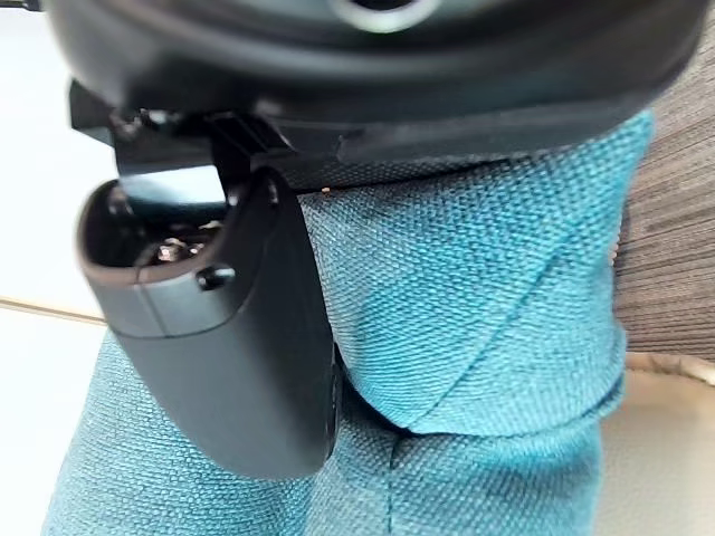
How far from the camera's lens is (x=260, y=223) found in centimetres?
5.6

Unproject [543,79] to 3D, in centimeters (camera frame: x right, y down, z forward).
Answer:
(2.3, -2.5, 4.4)

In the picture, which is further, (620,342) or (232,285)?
(620,342)

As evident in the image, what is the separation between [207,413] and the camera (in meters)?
0.064

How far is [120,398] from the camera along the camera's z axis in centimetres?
10.6

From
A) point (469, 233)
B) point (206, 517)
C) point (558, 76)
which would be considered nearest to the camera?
point (558, 76)

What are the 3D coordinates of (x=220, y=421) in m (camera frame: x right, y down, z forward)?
(-0.028, 0.029, 0.065)

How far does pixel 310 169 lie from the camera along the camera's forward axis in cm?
6.9

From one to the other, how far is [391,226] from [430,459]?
5.4 centimetres

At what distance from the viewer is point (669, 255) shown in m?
0.557

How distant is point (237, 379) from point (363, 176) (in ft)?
0.149

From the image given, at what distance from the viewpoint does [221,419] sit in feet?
0.213

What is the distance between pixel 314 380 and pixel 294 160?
45 millimetres

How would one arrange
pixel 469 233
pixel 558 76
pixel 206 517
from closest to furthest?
pixel 558 76 → pixel 469 233 → pixel 206 517

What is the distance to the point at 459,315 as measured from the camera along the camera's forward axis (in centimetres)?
7.0

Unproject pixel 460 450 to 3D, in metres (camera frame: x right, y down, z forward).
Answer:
(0.022, 0.041, 0.077)

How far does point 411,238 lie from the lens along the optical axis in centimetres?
6.9

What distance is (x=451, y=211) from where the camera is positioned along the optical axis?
0.219 ft

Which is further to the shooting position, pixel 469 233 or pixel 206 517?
pixel 206 517

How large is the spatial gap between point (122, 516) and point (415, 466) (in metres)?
0.088

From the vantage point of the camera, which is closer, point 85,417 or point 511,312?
point 511,312

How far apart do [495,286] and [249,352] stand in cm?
4.9

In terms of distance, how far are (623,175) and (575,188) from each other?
0.010 meters
